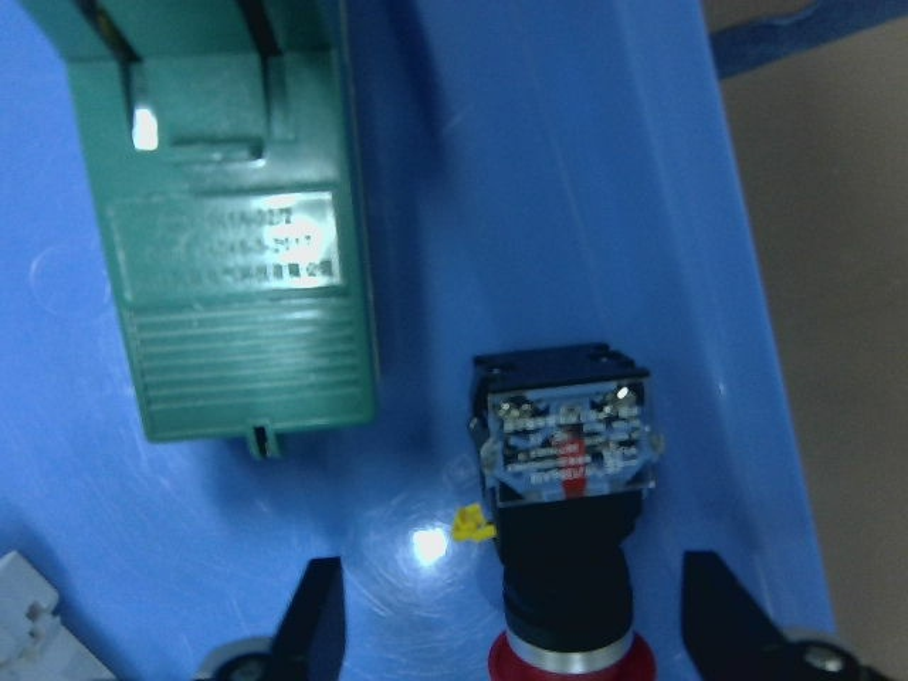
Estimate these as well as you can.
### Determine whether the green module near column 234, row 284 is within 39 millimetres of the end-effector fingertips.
No.

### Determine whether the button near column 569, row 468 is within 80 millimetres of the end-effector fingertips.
Yes.

